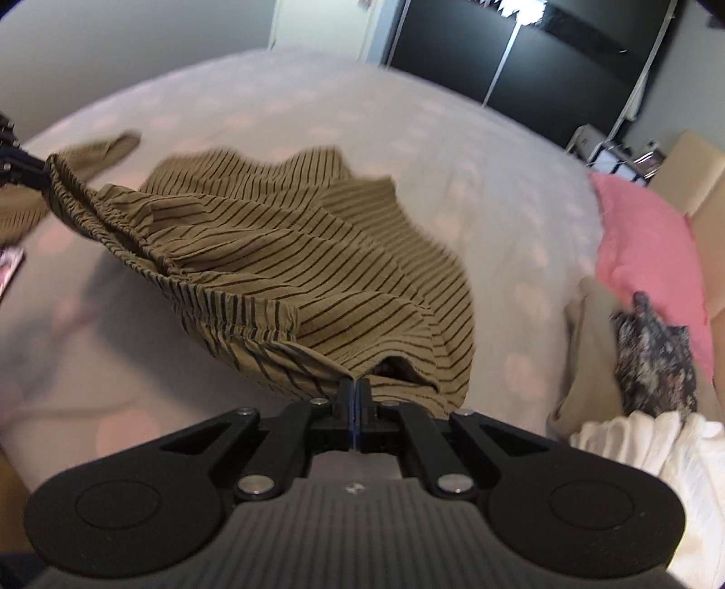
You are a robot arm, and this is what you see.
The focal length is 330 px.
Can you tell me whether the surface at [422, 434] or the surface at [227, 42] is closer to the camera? The surface at [422, 434]
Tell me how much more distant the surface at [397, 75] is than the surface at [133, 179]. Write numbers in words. Thirty inches
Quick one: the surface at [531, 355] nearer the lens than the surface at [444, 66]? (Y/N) Y
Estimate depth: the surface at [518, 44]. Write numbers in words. Fifty-eight inches
